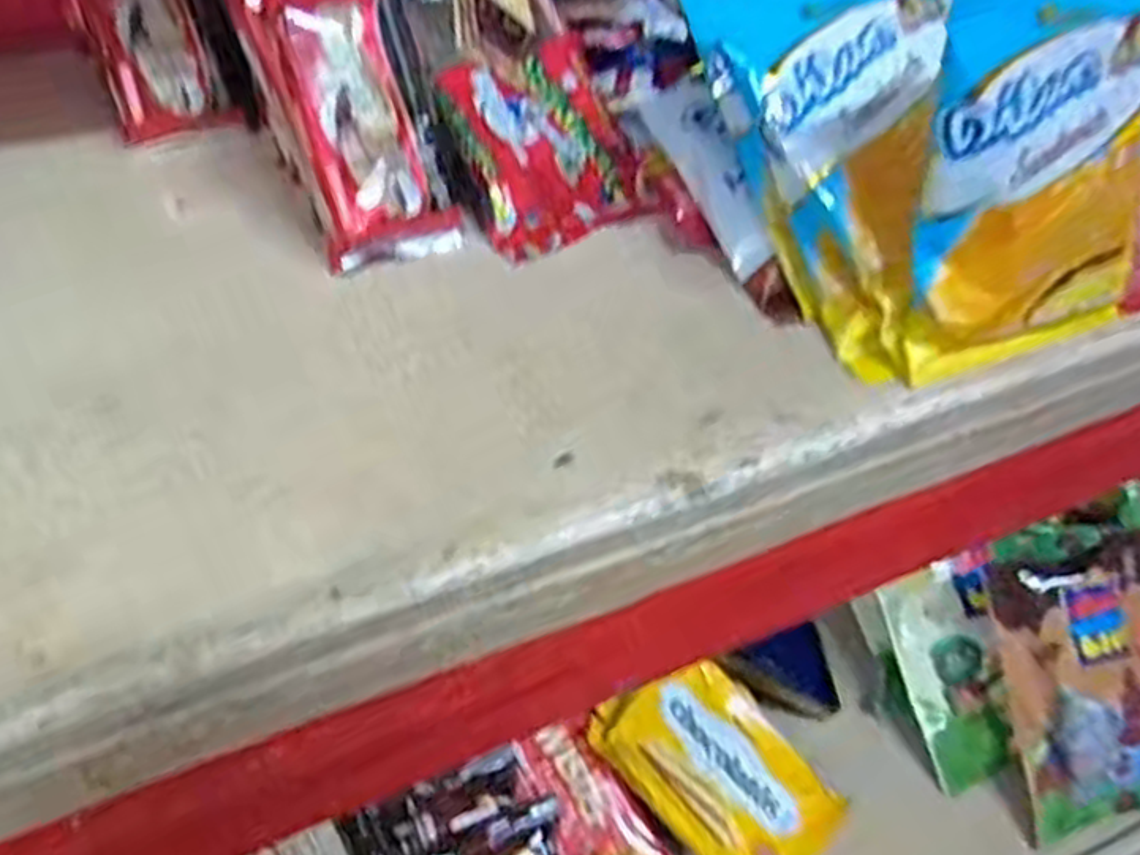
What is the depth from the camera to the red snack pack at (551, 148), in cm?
35.2
